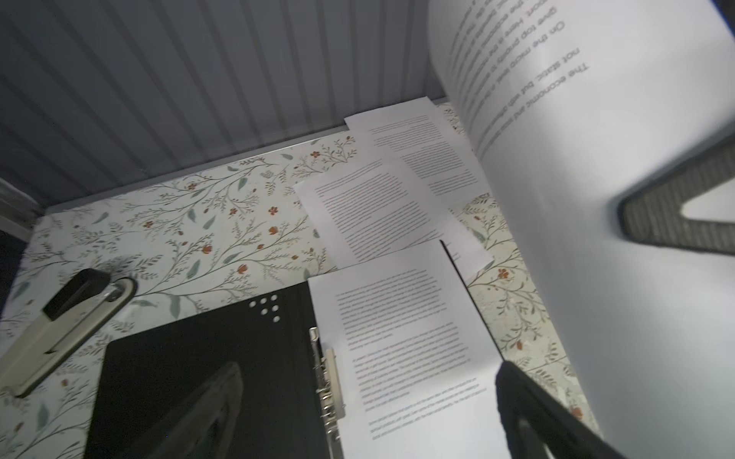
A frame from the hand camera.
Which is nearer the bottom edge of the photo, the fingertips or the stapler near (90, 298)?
The fingertips are closer to the bottom edge than the stapler near (90, 298).

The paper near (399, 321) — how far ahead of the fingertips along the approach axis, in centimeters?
19.8 centimeters along the approach axis.

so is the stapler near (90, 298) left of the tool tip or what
Yes

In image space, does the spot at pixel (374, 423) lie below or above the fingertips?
The spot at pixel (374, 423) appears below the fingertips in the frame.

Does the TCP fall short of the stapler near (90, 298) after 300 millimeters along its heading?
No

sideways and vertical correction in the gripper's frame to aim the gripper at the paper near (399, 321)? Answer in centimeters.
Move the gripper 4.6 centimeters right and 17.2 centimeters down.

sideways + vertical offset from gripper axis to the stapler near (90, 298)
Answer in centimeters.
Go 35.8 centimeters left and 13.8 centimeters down.

